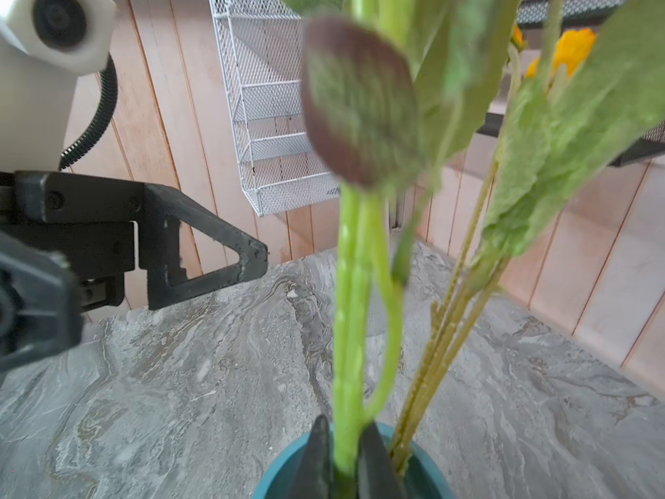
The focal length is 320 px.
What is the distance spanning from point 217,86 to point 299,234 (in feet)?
1.01

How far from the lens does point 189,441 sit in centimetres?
35.0

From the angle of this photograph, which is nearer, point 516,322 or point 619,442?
point 619,442

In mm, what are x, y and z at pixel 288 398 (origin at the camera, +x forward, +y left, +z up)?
(386, 53, -168)

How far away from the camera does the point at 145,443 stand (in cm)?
35.1

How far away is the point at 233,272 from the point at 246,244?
0.02 m

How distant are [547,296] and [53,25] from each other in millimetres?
598

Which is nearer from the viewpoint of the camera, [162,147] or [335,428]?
[335,428]

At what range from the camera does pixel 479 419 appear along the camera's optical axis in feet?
1.15

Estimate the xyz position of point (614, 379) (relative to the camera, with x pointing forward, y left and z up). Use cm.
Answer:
(38.0, -34.5, -14.9)

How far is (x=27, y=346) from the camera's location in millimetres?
70

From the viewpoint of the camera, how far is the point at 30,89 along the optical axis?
0.421 feet

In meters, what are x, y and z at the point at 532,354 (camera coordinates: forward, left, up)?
(0.420, -0.268, -0.131)

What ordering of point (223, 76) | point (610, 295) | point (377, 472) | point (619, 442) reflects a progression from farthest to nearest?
point (223, 76) > point (610, 295) > point (619, 442) > point (377, 472)

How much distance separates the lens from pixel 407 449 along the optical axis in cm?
11.2

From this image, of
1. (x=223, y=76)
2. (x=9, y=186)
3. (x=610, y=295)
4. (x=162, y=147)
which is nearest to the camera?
(x=9, y=186)

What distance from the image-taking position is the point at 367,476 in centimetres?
6.6

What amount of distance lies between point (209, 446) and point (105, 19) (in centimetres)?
35.7

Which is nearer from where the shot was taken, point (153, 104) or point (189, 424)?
point (189, 424)

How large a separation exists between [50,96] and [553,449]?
463 mm

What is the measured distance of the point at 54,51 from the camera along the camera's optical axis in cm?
12.2

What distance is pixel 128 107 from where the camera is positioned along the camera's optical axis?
490 millimetres

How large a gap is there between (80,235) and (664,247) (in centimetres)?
54.3
